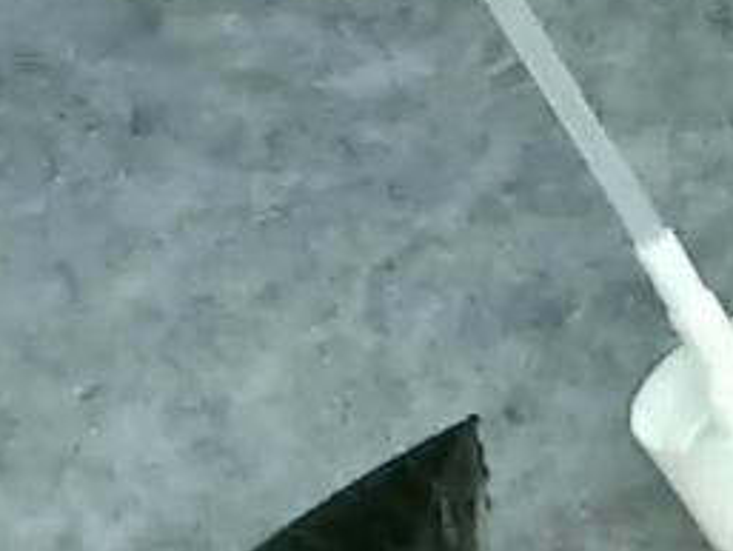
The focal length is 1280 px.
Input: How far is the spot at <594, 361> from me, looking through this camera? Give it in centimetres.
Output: 14 centimetres.
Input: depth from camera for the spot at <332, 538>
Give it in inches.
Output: 4 inches.
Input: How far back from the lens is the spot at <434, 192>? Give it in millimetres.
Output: 136 millimetres.
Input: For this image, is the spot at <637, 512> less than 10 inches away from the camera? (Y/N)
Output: Y.
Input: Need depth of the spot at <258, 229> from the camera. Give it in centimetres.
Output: 14 centimetres.
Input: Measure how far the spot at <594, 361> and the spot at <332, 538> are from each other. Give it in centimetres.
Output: 4 centimetres.
